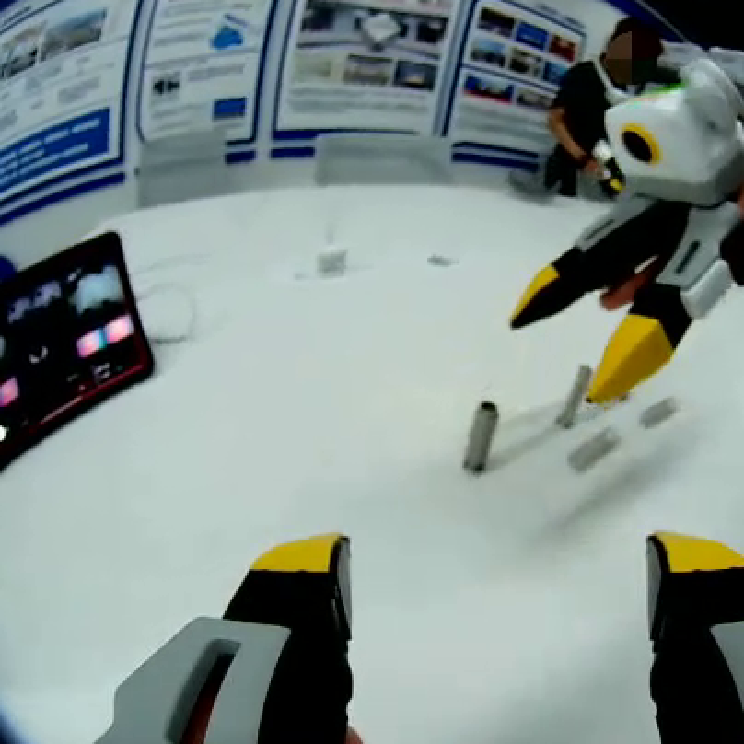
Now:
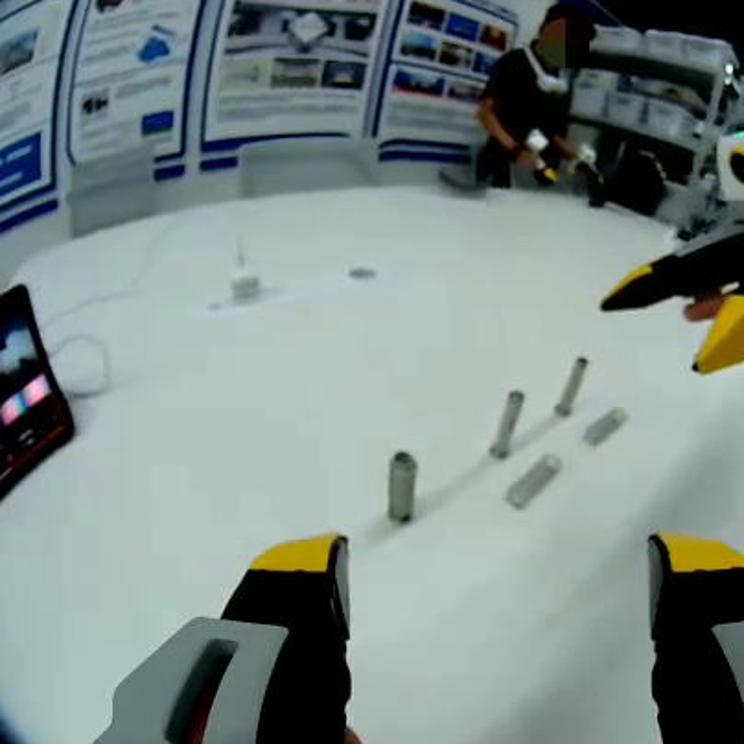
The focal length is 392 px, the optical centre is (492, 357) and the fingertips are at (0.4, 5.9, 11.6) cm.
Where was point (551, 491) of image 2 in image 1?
[609, 463]
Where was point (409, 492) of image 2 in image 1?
[486, 443]
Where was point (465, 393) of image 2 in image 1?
[535, 368]
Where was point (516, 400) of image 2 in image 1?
[585, 373]
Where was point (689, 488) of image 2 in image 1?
[731, 477]
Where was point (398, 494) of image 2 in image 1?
[477, 443]
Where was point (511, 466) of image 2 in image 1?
[575, 434]
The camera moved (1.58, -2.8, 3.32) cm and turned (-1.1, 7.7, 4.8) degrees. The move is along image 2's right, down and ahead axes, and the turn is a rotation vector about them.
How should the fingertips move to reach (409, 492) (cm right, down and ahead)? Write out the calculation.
Match in image 1: (486, 443)
Lens distortion: too large to triangulate
Depth ~ 21.2 cm
Right of the camera ~ -4.8 cm
Down from the camera ~ 7.8 cm
Offset = (right, down, depth) - fingertips = (-4.8, 7.8, 21.2) - (0.4, 5.9, 11.6) = (-5.2, 1.9, 9.6) cm
If I closed now, would that point be between the fingertips? no
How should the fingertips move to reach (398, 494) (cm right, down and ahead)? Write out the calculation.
Match in image 1: (477, 443)
Lens distortion: too large to triangulate
Depth ~ 21.0 cm
Right of the camera ~ -5.4 cm
Down from the camera ~ 7.8 cm
Offset = (right, down, depth) - fingertips = (-5.4, 7.8, 21.0) - (0.4, 5.9, 11.6) = (-5.8, 1.9, 9.4) cm
If I closed now, would that point be between the fingertips? no
